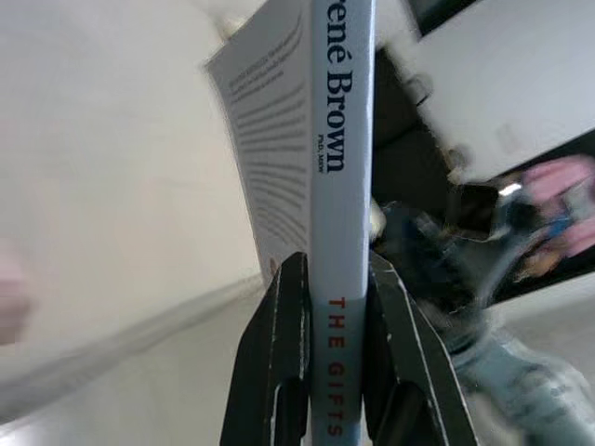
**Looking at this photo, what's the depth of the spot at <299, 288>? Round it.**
8 cm

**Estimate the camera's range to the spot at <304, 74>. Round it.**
7 cm

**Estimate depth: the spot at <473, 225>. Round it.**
26 cm

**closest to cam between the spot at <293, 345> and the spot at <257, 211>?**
The spot at <293, 345>

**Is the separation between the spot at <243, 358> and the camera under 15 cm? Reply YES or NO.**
YES

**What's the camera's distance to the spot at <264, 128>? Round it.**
13 cm

